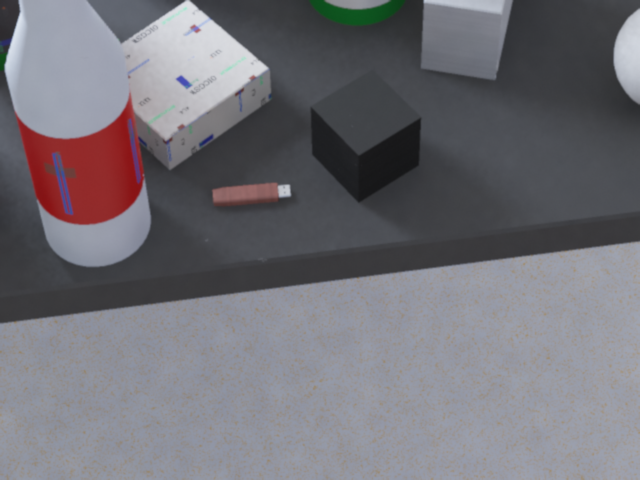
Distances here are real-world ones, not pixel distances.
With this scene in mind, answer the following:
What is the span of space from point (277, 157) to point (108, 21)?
0.15 meters

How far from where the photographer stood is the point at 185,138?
1.02 metres

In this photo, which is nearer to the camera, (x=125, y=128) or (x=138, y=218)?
(x=125, y=128)

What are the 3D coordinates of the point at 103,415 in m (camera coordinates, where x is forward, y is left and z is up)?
(1.848, 0.225, -0.183)

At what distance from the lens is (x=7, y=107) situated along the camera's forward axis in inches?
41.56

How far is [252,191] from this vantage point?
101.0 cm

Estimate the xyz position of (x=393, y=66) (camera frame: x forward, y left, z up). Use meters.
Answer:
(1.069, -0.044, 0.105)

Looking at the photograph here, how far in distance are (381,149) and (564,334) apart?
95.0 centimetres

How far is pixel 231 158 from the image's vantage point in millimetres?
1031

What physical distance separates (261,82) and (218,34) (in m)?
0.04

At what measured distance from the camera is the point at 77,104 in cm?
87.5

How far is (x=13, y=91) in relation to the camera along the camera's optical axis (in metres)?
0.89

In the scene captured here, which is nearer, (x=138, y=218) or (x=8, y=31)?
(x=138, y=218)

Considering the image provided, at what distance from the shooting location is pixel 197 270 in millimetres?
988

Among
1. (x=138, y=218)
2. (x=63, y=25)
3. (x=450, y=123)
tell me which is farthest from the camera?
(x=450, y=123)

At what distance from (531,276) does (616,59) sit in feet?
3.05

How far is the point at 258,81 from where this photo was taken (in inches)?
40.66
